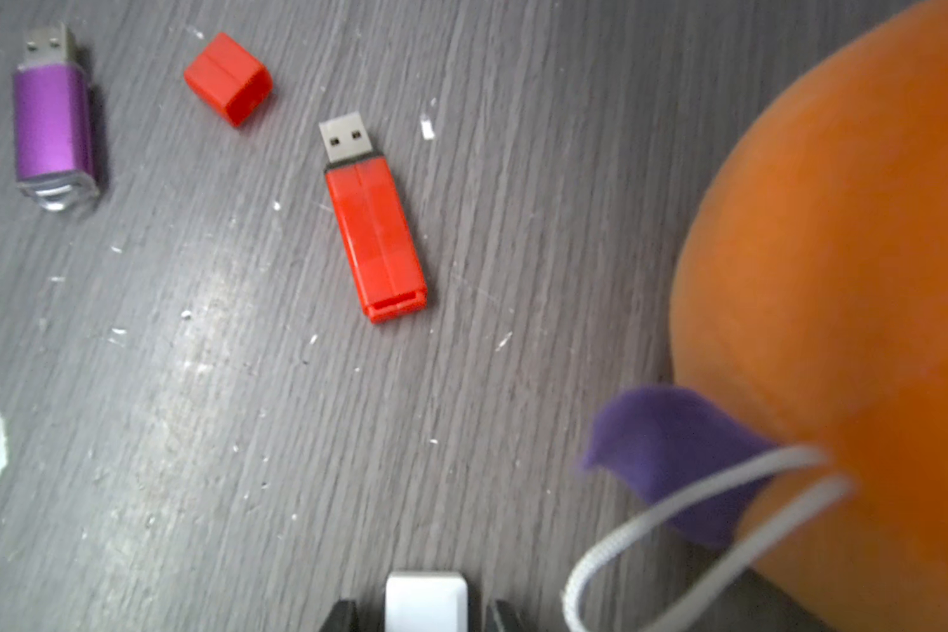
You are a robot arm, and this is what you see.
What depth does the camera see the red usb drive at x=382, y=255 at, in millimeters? It's 107 millimeters away.
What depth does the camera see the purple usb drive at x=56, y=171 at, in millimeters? It's 111 millimeters away.
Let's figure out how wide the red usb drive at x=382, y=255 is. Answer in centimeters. Close to 1.7 centimeters.
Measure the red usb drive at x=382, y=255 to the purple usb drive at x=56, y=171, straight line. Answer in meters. Around 0.088 meters, point to point.
